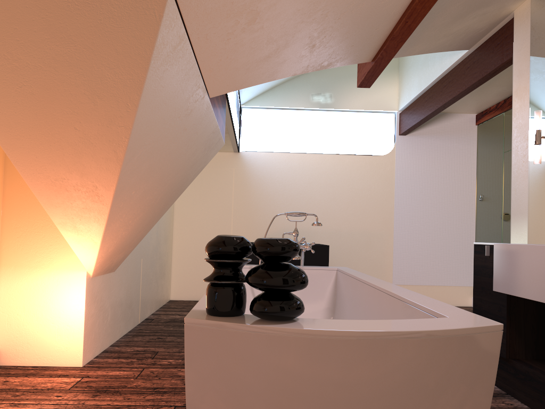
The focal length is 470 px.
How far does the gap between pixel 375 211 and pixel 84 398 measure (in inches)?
175

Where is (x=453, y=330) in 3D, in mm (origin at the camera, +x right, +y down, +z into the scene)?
(426, 253, 1109)

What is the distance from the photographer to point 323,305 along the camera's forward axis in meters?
3.07

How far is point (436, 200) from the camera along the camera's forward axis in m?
6.11

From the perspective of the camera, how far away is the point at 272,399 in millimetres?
1116

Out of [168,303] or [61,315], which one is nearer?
[61,315]

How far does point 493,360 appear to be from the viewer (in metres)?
1.20

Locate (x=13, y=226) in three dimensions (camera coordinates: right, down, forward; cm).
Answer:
(-163, 2, 297)

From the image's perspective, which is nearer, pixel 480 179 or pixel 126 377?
pixel 126 377

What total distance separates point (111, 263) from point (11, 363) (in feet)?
2.80

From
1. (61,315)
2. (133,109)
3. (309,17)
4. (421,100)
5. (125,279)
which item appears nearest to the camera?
(133,109)

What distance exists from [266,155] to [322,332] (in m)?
5.14

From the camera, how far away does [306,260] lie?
493cm

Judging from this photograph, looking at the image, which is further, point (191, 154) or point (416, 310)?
point (191, 154)

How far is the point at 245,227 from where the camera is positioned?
6.02 metres

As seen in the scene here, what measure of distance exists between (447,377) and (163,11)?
128 cm

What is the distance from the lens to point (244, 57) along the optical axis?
2136mm

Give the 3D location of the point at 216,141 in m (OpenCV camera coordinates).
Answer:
(-0.39, -0.57, 3.30)

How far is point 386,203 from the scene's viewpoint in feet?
20.0

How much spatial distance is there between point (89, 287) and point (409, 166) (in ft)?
14.5

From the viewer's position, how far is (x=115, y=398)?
2445mm

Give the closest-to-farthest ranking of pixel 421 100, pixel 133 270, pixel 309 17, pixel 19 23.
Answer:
1. pixel 19 23
2. pixel 309 17
3. pixel 133 270
4. pixel 421 100

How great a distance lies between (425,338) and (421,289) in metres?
5.28
